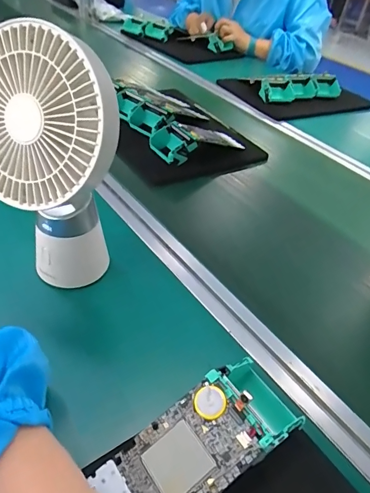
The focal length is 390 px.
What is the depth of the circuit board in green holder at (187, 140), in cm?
68.0
